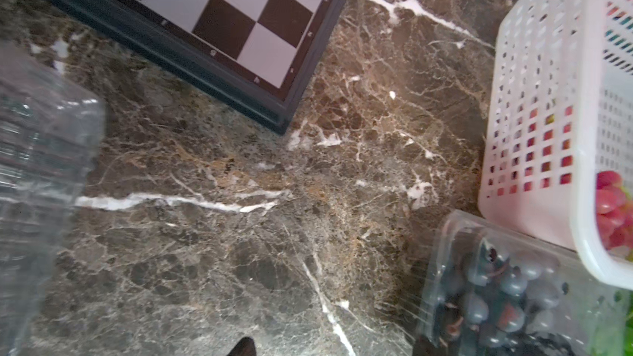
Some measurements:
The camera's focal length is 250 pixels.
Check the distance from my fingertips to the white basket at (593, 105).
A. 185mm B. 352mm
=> A
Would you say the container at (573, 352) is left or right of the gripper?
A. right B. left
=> A
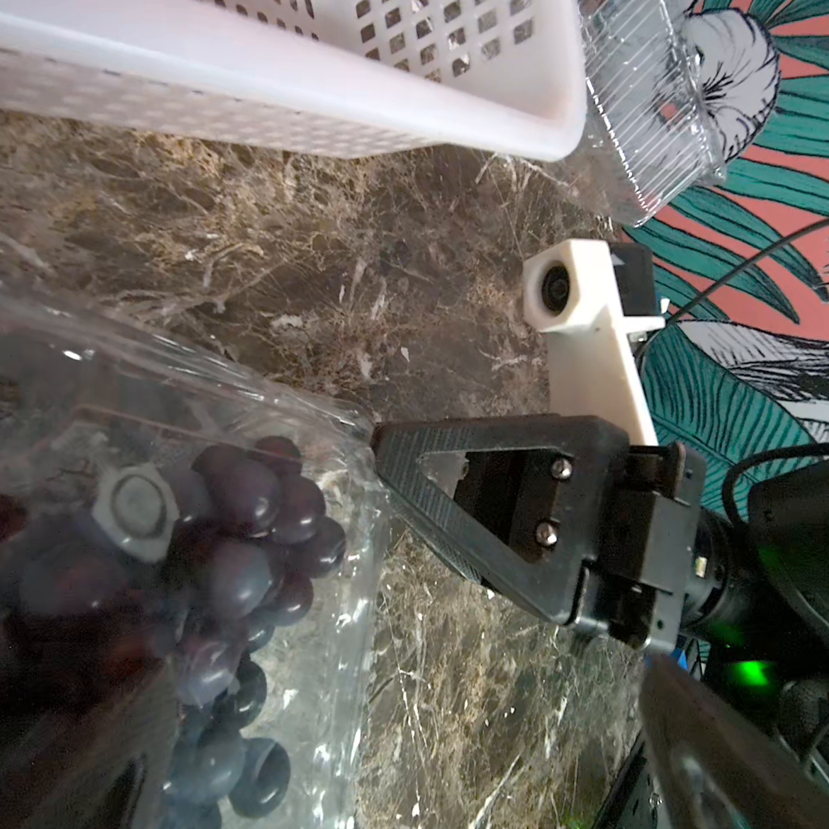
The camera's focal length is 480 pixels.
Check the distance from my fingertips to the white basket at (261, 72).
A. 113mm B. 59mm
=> A
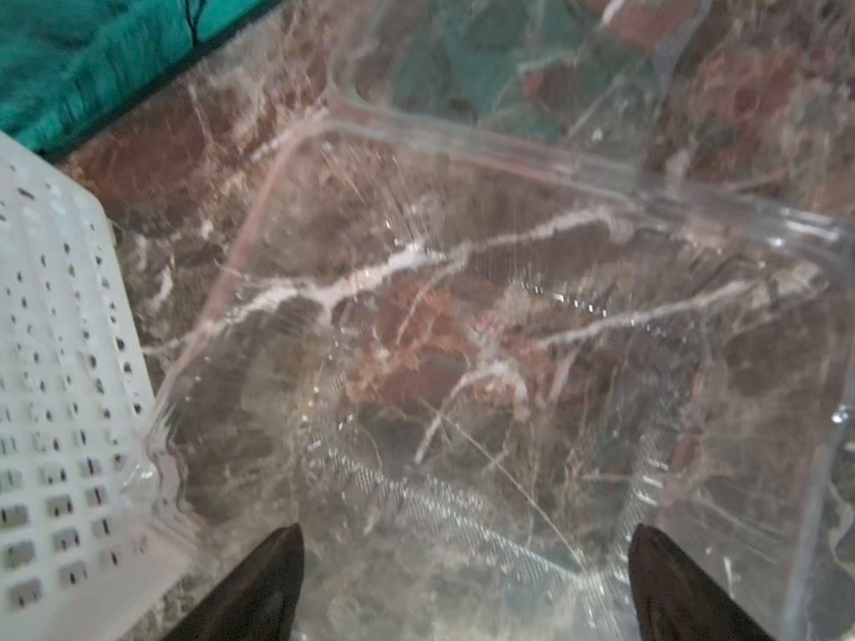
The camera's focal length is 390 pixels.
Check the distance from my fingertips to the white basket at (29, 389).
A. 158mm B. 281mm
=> A
